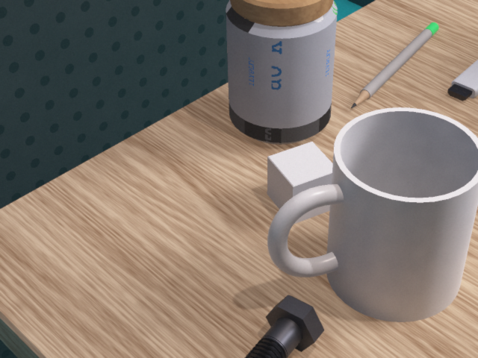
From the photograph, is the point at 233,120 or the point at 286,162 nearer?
the point at 286,162

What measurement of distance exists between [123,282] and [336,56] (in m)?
0.259

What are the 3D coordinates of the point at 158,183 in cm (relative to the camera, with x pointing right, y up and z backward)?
(-4.9, -0.3, -53.5)

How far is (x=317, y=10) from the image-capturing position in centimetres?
50.2

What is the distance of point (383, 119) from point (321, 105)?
0.336 feet

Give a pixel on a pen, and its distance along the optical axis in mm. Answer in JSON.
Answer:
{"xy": [396, 63], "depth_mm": 618}

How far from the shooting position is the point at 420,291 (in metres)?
0.434

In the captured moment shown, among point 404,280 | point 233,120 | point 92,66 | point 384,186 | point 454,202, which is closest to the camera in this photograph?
point 454,202

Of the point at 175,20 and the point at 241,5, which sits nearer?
the point at 241,5

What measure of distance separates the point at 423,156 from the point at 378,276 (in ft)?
0.242

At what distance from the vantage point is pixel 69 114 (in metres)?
0.842

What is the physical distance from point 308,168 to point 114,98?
0.419 metres

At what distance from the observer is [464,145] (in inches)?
17.17

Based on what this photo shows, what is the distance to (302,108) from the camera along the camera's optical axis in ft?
1.768

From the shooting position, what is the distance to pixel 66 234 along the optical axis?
0.502 metres

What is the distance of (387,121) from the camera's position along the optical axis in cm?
45.1

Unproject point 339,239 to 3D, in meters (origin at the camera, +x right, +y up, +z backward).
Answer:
(0.051, -0.031, -0.439)

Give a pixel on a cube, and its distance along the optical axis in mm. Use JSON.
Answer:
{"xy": [298, 175], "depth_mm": 492}

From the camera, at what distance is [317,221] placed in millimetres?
507
